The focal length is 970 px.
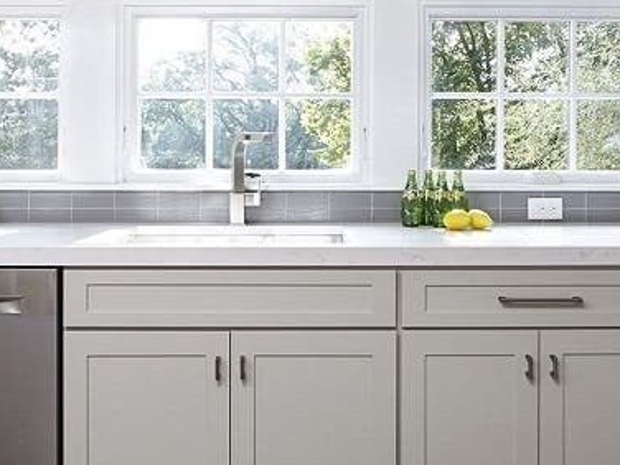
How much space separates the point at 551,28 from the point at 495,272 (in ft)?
4.01

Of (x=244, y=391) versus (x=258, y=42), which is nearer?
(x=244, y=391)

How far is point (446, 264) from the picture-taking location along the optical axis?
8.42ft

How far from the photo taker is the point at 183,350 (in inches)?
99.8

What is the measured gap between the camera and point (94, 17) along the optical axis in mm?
3244

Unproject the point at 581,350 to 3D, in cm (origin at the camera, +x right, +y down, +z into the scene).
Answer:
(72, 31, 261)

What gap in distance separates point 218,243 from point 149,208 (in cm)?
57

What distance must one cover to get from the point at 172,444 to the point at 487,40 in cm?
180

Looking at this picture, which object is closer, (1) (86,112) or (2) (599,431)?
(2) (599,431)

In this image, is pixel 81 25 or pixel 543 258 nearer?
pixel 543 258

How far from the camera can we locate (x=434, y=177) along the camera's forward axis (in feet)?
11.0

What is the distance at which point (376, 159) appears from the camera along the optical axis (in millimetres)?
3330

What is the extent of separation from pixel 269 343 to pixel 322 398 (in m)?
0.20

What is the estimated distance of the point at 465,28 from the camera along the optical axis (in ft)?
11.2

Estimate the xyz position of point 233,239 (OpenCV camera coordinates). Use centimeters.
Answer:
(-24, 2, 303)

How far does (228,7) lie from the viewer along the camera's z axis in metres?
3.31

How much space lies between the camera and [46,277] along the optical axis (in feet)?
8.19

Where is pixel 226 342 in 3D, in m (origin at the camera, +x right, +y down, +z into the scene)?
(-0.22, 0.29, 2.55)

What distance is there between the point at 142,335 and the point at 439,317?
78cm

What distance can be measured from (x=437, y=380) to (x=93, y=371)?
91 cm

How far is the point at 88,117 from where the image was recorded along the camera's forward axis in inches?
128
